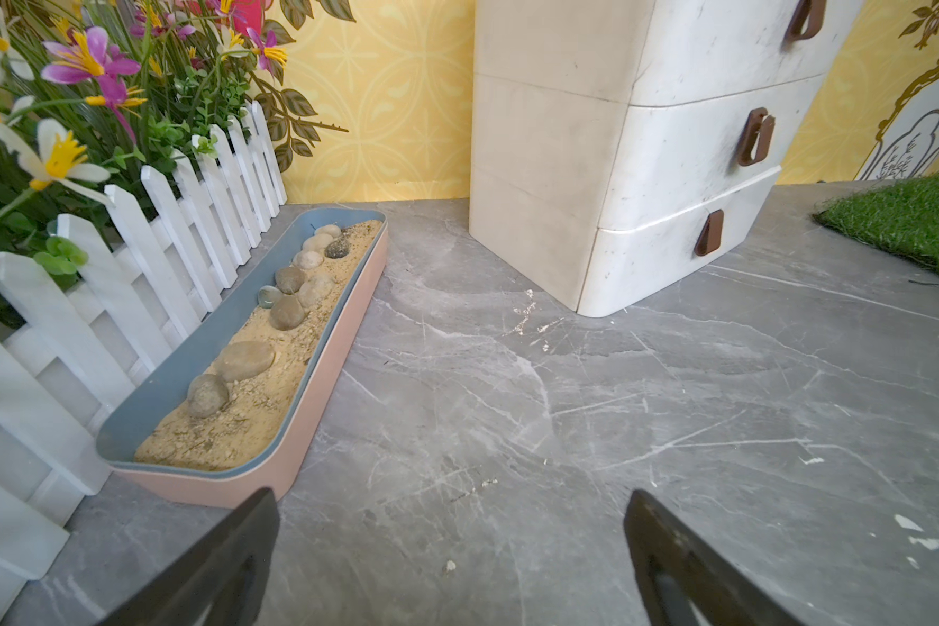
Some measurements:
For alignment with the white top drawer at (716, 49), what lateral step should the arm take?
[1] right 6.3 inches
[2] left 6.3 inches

[1] right 6.3 inches

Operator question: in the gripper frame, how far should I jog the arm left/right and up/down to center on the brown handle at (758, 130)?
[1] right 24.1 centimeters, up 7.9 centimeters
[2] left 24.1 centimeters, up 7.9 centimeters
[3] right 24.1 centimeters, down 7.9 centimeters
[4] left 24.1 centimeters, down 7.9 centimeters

[1] right 24.1 centimeters, up 7.9 centimeters

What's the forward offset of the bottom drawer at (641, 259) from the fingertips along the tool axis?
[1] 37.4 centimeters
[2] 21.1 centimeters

[2] 21.1 centimeters

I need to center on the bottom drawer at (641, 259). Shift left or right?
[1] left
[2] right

[2] right

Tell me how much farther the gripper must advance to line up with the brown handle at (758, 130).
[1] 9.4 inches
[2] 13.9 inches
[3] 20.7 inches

[1] 9.4 inches

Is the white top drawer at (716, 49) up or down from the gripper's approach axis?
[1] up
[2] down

[1] up

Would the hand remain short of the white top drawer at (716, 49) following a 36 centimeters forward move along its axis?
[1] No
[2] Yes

[1] No

